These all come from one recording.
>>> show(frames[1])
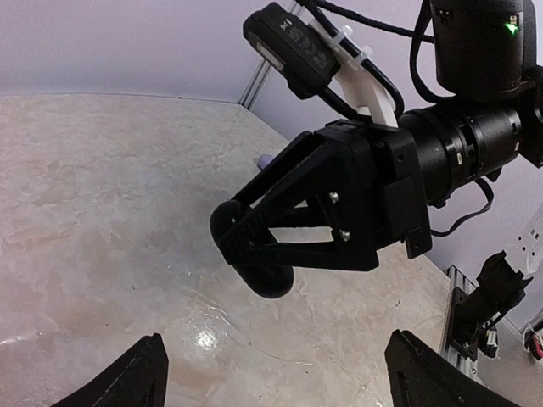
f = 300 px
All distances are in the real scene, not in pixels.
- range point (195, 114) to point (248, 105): 30.9 centimetres
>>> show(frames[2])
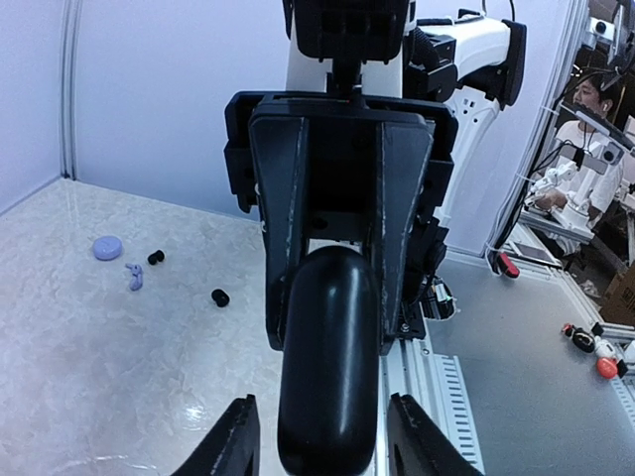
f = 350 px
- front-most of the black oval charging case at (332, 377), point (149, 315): The black oval charging case at (332, 377)
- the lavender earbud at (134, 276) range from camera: 45.7 centimetres
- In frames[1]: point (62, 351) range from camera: 15.7 centimetres
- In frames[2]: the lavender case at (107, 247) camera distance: 47.5 centimetres
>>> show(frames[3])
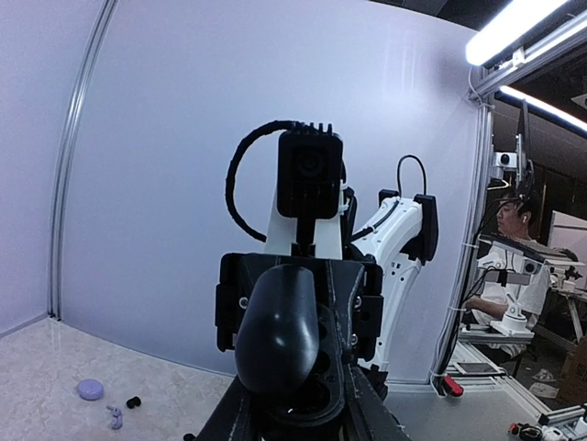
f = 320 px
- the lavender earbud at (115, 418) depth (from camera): 39.5 centimetres
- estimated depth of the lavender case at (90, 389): 43.1 centimetres
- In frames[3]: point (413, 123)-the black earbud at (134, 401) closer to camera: The black earbud at (134, 401)
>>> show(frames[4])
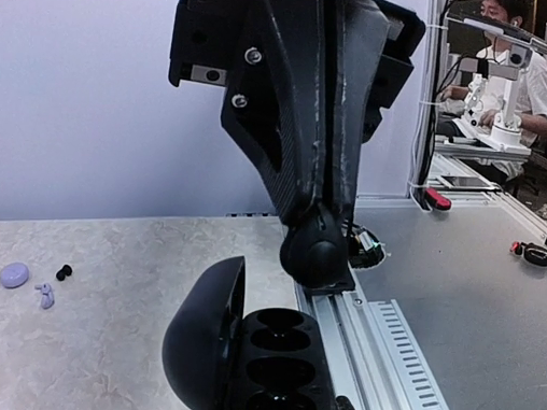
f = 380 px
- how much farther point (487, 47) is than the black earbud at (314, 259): 57.9 centimetres
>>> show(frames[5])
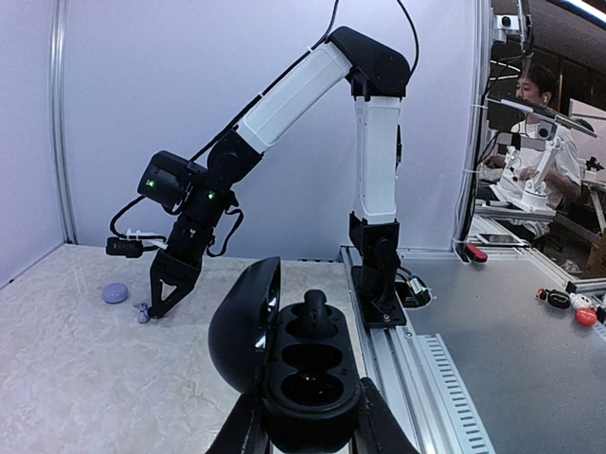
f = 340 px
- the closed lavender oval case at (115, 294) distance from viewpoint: 51.0 centimetres
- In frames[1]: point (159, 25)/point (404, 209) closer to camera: Point (404, 209)
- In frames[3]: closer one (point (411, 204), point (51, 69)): Point (411, 204)
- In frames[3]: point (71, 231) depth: 71.3 centimetres
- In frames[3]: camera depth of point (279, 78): 68.1 centimetres
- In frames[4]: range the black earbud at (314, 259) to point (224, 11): 9.7 centimetres
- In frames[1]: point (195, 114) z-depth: 60.7 centimetres
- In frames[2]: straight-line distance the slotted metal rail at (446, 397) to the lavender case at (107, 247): 52.7 centimetres
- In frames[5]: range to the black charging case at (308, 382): 7.6 centimetres
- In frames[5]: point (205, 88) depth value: 66.7 centimetres
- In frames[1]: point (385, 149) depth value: 12.3 centimetres
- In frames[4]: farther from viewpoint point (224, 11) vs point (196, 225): Point (196, 225)
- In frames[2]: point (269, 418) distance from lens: 32.6 centimetres
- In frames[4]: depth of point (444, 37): 62.5 centimetres
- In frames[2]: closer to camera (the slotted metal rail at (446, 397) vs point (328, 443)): Point (328, 443)
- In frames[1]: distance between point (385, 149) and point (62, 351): 23.8 centimetres
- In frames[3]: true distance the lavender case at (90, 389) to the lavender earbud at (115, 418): 7.9 centimetres
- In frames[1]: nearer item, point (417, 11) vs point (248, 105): Point (417, 11)
